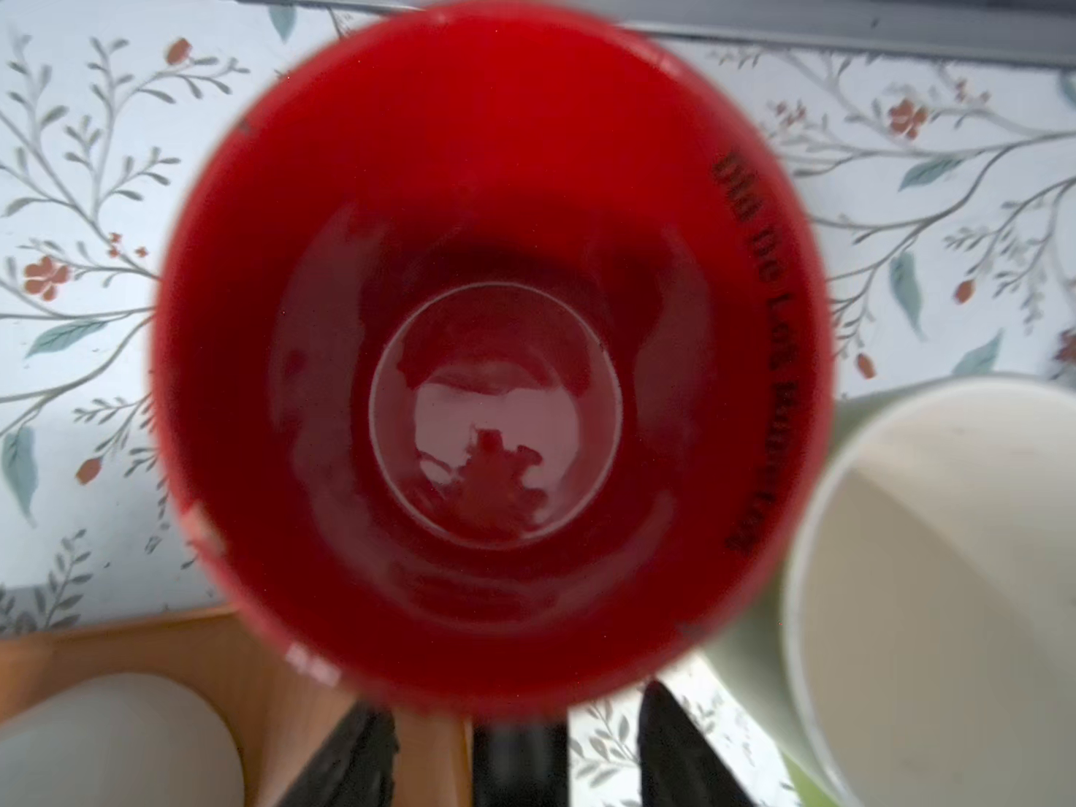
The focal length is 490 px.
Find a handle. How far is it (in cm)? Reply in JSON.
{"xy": [521, 753], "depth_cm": 8.0}
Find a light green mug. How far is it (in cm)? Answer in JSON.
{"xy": [974, 640], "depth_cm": 11.7}
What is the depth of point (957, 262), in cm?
19.9
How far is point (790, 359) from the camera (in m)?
0.081
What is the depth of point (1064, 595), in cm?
10.3
